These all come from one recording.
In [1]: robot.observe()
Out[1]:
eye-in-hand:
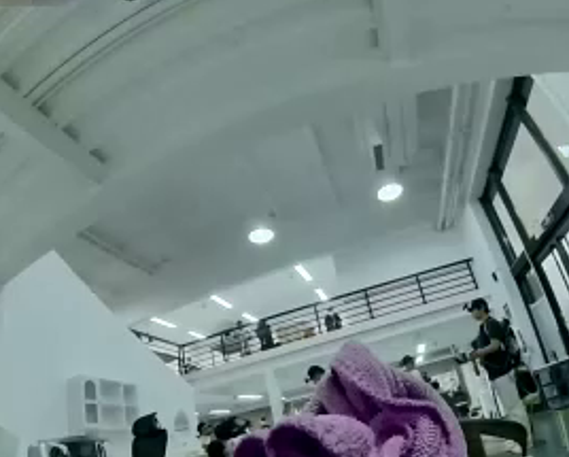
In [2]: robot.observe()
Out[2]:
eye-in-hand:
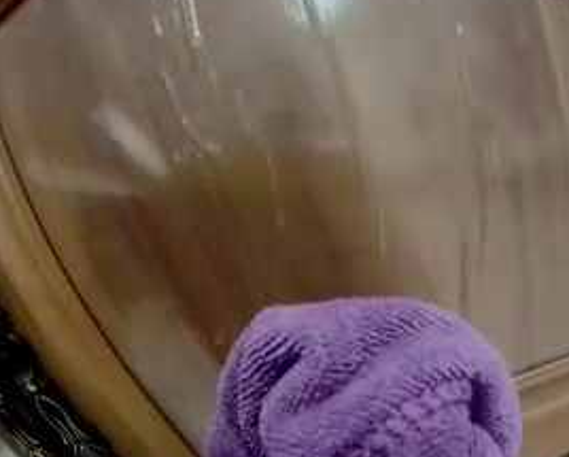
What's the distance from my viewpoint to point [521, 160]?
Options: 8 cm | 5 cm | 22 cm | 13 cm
8 cm
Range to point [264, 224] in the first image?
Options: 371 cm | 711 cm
711 cm
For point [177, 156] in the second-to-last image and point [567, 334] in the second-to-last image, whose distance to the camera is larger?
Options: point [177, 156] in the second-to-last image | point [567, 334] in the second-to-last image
point [567, 334] in the second-to-last image
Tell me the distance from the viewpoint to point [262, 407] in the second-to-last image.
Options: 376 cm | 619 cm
619 cm
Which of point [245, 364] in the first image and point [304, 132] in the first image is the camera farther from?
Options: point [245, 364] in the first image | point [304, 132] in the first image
point [245, 364] in the first image
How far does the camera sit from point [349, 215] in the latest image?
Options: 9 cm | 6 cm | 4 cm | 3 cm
9 cm
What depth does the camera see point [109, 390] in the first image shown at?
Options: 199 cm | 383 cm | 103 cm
383 cm
